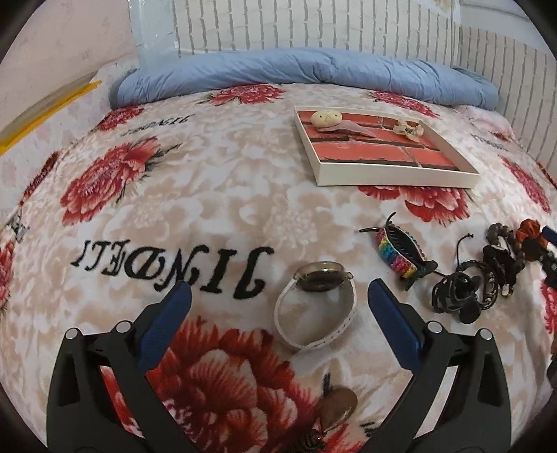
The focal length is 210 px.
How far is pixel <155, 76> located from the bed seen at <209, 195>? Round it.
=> 83 centimeters
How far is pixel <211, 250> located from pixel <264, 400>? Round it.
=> 15 centimeters
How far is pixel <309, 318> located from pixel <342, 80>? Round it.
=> 86 centimeters
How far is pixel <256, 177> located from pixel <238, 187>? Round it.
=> 3 centimeters
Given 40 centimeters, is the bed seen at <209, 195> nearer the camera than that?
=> Yes
